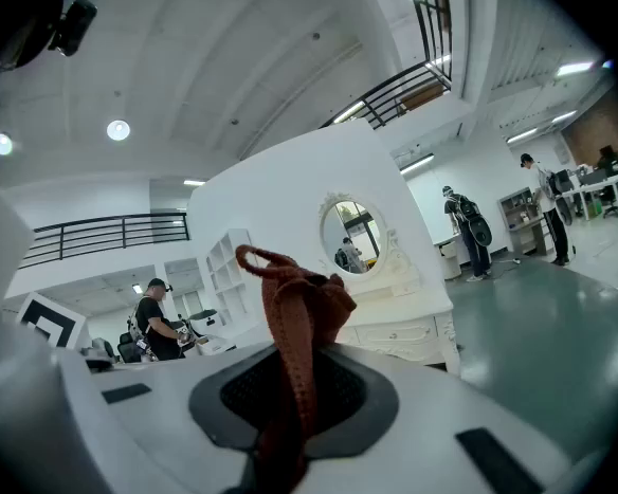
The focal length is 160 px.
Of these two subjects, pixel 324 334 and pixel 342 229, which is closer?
pixel 324 334

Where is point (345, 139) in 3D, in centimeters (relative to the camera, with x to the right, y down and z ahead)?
(29.3, -85.1, 112.8)

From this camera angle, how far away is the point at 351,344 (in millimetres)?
811

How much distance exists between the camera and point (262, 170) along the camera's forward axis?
167.0 centimetres

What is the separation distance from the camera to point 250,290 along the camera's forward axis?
65.05 inches

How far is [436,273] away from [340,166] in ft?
3.308

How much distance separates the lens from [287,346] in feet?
0.261

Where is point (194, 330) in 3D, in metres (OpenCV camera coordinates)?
(-1.967, 1.424, 2.157)

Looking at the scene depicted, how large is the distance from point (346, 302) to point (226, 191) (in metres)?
2.496

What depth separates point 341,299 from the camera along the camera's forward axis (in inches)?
3.90

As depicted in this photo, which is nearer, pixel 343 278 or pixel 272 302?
pixel 272 302

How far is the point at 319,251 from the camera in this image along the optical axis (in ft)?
4.333

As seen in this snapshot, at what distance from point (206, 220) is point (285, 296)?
3063 millimetres

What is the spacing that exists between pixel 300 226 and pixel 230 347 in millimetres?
1457

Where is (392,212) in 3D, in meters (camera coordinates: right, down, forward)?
(0.552, -0.236, 0.998)

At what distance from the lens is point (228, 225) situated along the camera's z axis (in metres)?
2.122

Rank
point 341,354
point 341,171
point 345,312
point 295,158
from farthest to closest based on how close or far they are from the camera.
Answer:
1. point 295,158
2. point 341,171
3. point 345,312
4. point 341,354

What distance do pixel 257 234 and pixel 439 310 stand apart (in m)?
1.731

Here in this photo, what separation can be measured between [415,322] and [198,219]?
140.20 inches

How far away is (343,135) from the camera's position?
1134 mm

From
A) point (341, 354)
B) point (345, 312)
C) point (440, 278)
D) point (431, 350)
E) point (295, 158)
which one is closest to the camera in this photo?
point (341, 354)

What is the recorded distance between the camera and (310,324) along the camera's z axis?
0.091 metres

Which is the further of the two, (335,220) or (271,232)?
(271,232)
